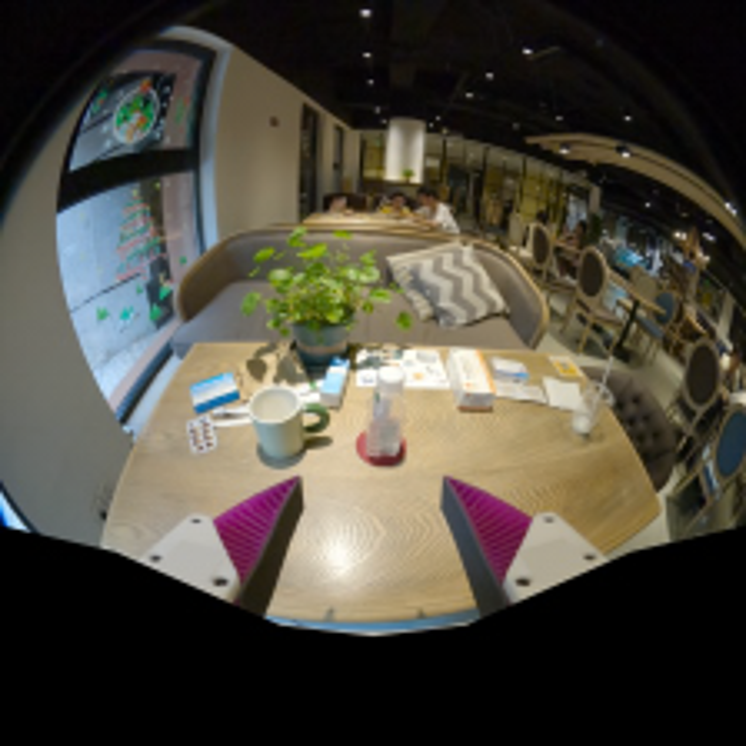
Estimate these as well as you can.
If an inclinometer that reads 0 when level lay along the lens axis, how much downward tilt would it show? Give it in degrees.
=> approximately 39°
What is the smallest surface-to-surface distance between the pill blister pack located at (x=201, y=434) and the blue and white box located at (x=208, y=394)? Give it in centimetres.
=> approximately 1.6 centimeters
